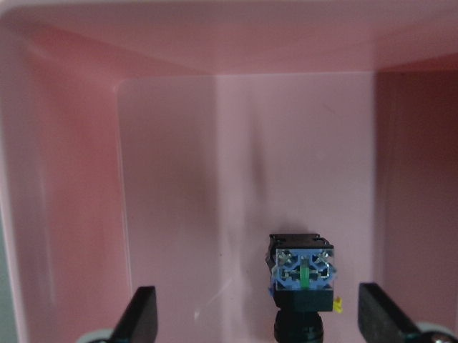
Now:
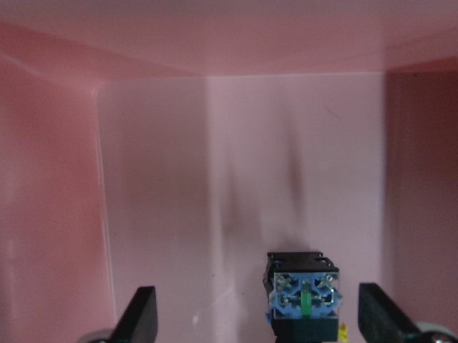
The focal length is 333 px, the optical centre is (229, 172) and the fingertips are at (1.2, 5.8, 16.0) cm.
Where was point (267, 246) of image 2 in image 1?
[269, 229]
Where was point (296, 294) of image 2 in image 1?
[296, 268]
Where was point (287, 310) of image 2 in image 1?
[287, 283]
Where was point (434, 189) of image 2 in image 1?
[422, 177]
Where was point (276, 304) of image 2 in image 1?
[278, 277]
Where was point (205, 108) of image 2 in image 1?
[214, 104]
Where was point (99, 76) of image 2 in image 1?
[120, 73]
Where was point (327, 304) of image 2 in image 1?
[323, 278]
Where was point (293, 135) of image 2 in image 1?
[293, 129]
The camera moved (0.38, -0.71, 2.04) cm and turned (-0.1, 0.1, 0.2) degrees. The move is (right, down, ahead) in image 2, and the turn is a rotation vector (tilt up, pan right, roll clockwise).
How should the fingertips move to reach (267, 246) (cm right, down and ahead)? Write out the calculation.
Match in image 1: (269, 229)
Lens distortion: small
Corrected for the turn = (269, 229) rotated by (0.1, -0.1, -0.2) degrees = (269, 228)
Shift in y = 228 - 246 = -18 px
Pixels from centre = 228 - 172 = 56 px
Depth = (focal length * move down - pixels from centre * move ahead) / shift = (333 * (-0.71) - 56 * 2.04) / (-18) = (-236.43 - 114.24) / (-18) = -350.67 / (-18) = 19.5 cm
Right of the camera = (x - centre x) * depth / focal length = (267 - 229) * 19.5 / 333 = 2.2 cm
Down from the camera = (y - centre y) * depth / focal length = (246 - 172) * 19.5 / 333 = 4.3 cm
Offset = (right, down, depth) - fingertips = (2.2, 4.3, 19.5) - (1.2, 5.8, 16.0) = (1.0, -1.5, 3.5) cm
Is that point where the fingertips would close? no
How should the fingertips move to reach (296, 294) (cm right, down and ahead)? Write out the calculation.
Match in image 1: (296, 268)
Lens distortion: small
Corrected for the turn = (296, 268) rotated by (0.1, -0.1, -0.2) degrees = (296, 267)
Shift in y = 267 - 294 = -27 px
Pixels from centre = 267 - 172 = 95 px
Depth = (focal length * move down - pixels from centre * move ahead) / shift = (333 * (-0.71) - 95 * 2.04) / (-27) = (-236.43 - 193.8) / (-27) = -430.23 / (-27) = 15.9 cm
Right of the camera = (x - centre x) * depth / focal length = (296 - 229) * 15.9 / 333 = 3.2 cm
Down from the camera = (y - centre y) * depth / focal length = (294 - 172) * 15.9 / 333 = 5.8 cm
Offset = (right, down, depth) - fingertips = (3.2, 5.8, 15.9) - (1.2, 5.8, 16.0) = (2.0, 0.0, -0.1) cm
Is that point where the fingertips would close? yes
